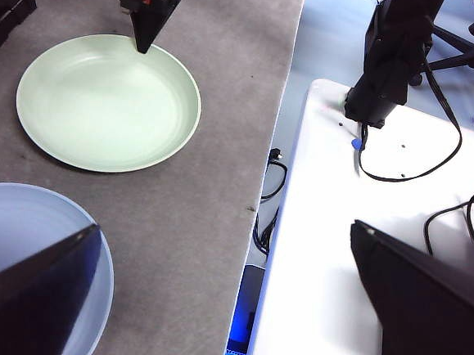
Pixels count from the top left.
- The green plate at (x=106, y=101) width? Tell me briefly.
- It's about 202 millimeters across.
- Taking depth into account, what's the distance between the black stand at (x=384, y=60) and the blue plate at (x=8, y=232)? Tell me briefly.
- About 440 millimeters, straight-line.
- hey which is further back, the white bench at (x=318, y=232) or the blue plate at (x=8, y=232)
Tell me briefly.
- My answer is the white bench.
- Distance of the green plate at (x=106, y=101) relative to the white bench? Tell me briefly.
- Approximately 296 millimeters.
